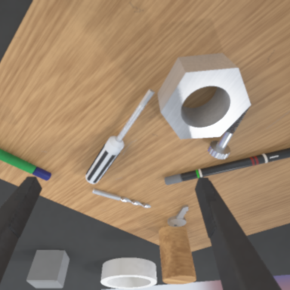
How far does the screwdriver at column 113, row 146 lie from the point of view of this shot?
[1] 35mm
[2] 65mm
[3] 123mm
3
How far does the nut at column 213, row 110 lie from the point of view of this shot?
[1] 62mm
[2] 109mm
2
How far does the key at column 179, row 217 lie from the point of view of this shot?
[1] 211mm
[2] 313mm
1
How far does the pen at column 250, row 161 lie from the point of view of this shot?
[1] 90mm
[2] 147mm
2
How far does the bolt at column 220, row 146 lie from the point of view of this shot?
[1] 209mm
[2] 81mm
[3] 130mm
3
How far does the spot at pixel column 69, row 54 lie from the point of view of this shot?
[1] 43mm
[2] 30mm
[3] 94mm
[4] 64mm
3
